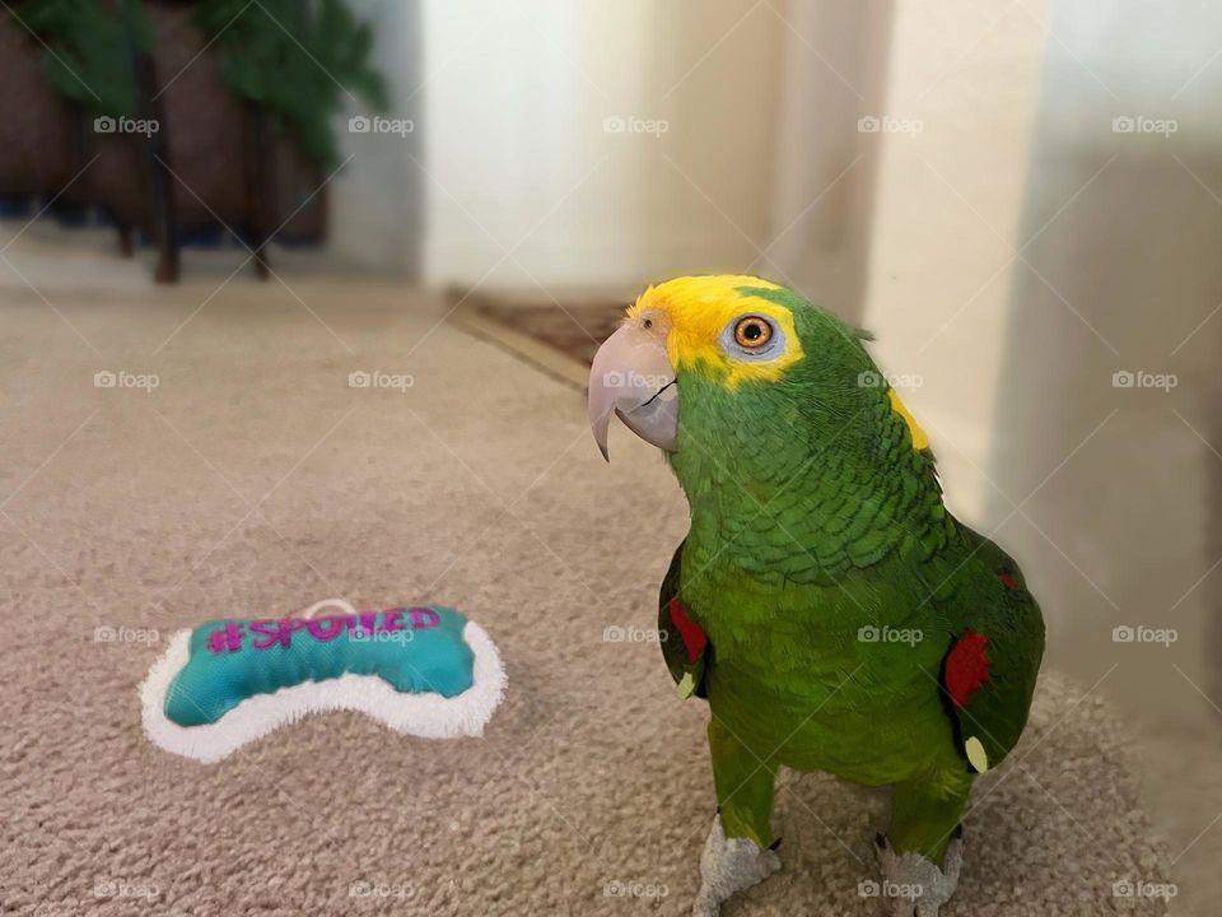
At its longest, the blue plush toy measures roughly 15.5 centimeters.
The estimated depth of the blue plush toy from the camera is 60.7 centimeters.
